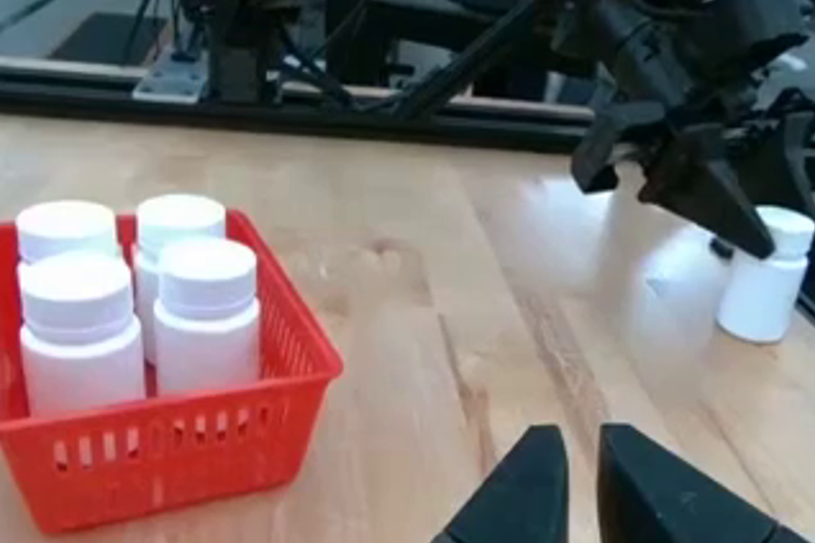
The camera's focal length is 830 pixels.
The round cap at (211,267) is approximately 0.032 metres in width.
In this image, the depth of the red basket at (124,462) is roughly 0.272 metres.
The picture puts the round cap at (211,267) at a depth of 0.308 metres.
